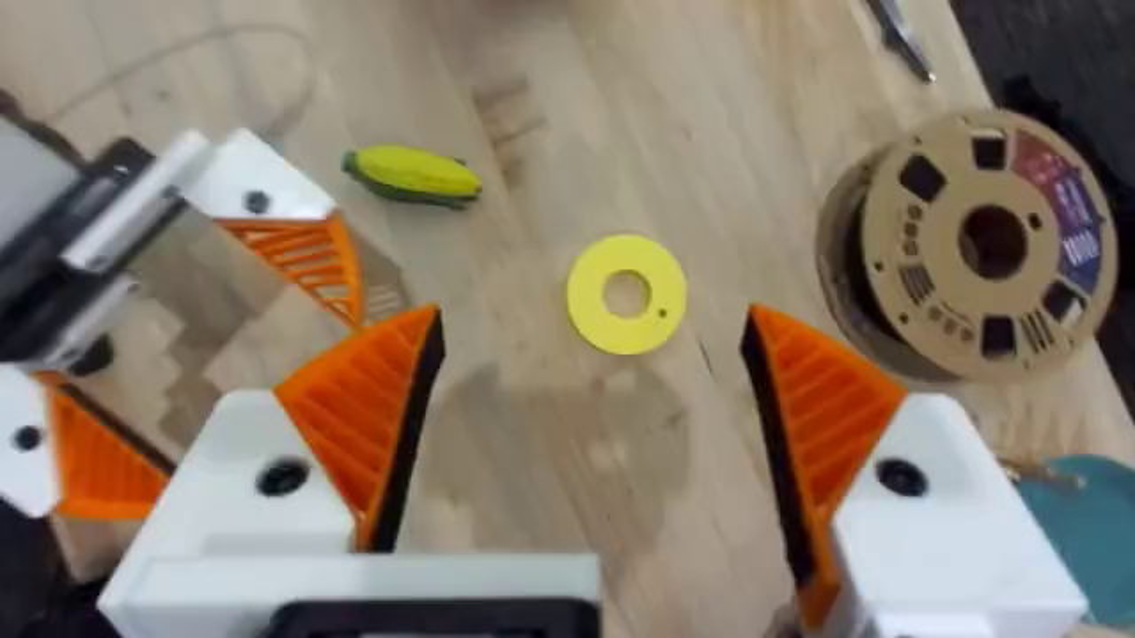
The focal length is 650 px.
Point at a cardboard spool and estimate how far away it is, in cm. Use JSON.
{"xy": [979, 243], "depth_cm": 48.2}
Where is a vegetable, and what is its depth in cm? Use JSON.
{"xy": [412, 172], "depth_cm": 44.4}
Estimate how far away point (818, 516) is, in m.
0.144
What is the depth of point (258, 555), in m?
0.123
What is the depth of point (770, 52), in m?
0.528
